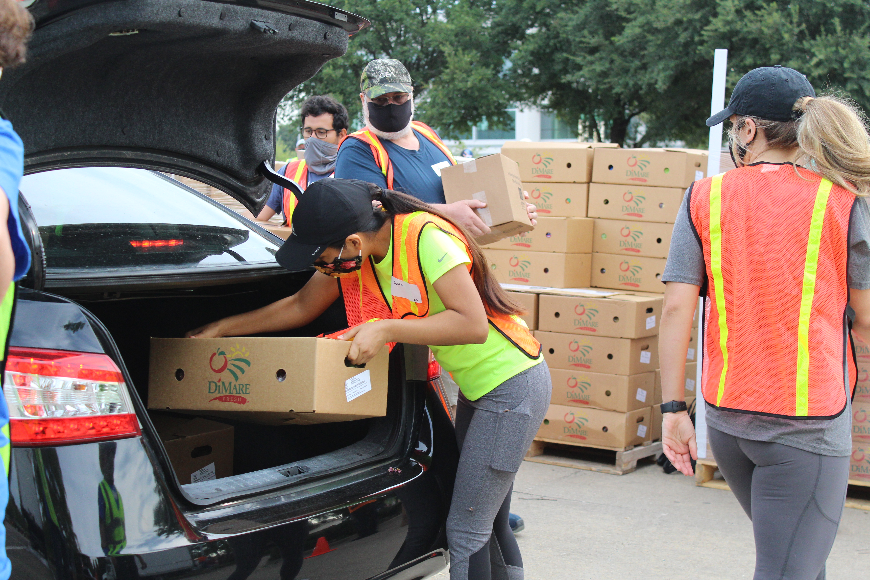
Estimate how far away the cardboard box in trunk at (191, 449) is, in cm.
265.2
